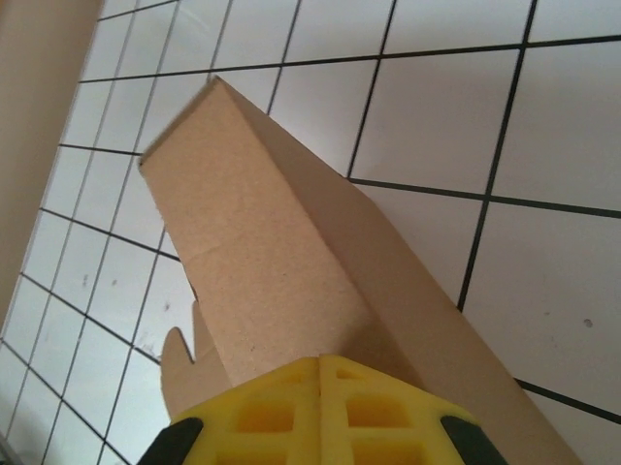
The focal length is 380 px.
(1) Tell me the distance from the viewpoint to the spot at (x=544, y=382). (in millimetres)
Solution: about 201 millimetres
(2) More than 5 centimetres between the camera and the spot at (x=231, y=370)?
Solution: yes
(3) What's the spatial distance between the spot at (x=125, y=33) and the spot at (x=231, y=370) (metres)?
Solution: about 0.573 metres
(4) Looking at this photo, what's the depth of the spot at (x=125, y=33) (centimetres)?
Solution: about 52.6 centimetres
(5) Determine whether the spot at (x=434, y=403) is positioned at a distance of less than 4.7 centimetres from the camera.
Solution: no
